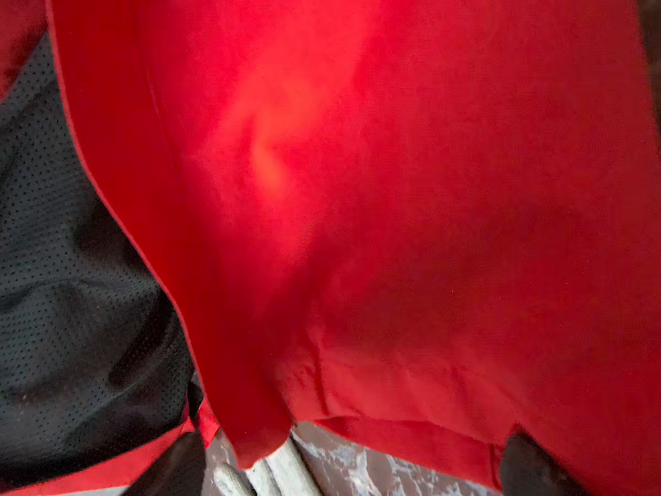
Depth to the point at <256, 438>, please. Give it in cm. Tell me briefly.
About 13.1 centimeters from the camera.
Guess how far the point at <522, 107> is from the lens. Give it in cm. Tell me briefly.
About 7.6 centimeters.
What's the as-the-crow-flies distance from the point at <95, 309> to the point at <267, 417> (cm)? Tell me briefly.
About 9.7 centimeters.
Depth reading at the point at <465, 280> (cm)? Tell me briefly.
I'd estimate 9.4 centimeters.
